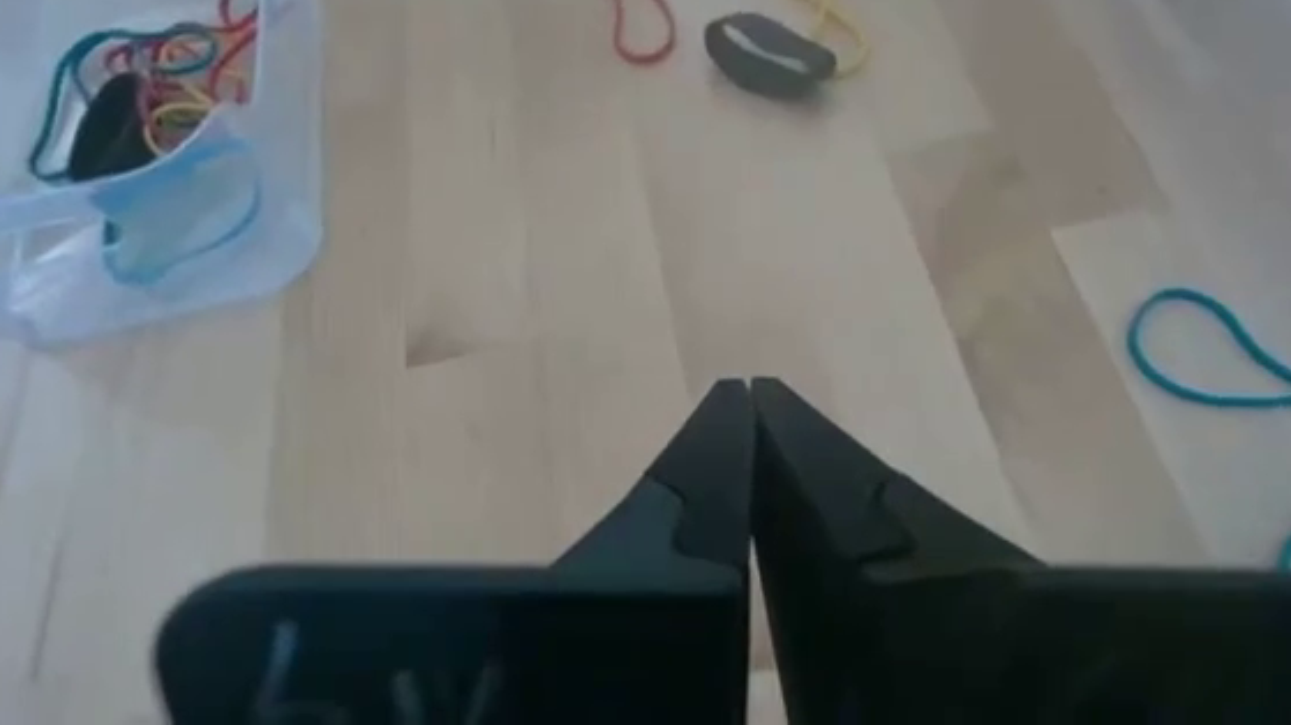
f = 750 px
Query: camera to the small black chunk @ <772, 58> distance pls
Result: Around 30.0 cm.
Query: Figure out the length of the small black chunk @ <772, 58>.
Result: Around 5.1 cm.
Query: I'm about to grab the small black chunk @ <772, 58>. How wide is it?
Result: Around 2.9 cm.
